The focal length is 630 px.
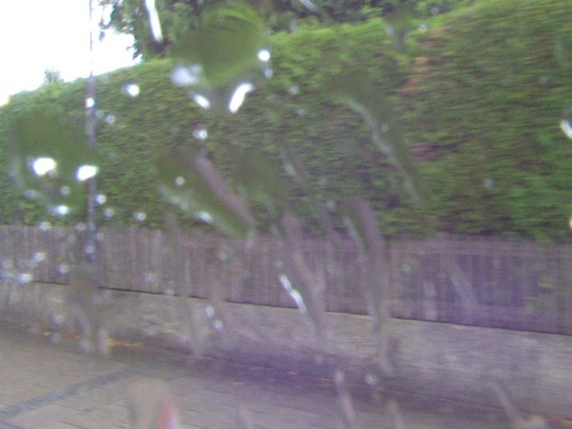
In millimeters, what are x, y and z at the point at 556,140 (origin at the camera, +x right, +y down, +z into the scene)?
(1597, -417, 3590)

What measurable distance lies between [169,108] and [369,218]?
2.20 metres

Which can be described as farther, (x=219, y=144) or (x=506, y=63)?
(x=219, y=144)

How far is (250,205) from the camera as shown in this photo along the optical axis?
5.07 metres

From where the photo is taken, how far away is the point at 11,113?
23.9ft

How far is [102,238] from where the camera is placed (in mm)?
6278

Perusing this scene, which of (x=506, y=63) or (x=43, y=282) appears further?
(x=43, y=282)

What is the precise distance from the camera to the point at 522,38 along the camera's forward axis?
3.74 meters

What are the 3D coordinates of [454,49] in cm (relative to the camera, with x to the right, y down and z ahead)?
(110, -104, 403)

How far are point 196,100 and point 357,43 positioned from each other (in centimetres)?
158

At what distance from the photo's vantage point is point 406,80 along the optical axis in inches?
166

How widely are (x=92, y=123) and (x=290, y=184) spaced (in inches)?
92.5

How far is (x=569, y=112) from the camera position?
355 cm

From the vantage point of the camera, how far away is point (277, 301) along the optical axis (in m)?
4.99

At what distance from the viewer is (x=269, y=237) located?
503cm

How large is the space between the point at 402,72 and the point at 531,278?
1.56 meters

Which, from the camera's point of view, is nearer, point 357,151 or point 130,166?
point 357,151

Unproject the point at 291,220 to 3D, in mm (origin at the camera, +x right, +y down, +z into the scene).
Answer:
(46, 43, 4840)

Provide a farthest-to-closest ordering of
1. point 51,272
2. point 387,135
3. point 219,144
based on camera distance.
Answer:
point 51,272 → point 219,144 → point 387,135

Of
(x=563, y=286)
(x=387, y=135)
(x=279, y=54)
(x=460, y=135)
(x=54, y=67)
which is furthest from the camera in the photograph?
(x=54, y=67)

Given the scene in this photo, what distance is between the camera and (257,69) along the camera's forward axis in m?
5.03

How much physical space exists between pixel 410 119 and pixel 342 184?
0.69 m

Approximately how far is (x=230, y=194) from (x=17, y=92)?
3695 mm
